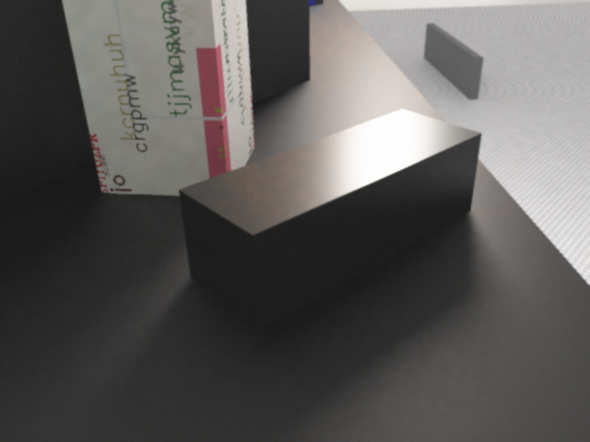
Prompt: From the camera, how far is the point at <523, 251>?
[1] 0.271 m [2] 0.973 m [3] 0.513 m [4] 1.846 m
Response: 1

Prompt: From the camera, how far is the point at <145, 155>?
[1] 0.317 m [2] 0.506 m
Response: 1

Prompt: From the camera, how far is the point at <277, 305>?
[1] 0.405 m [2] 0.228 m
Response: 2

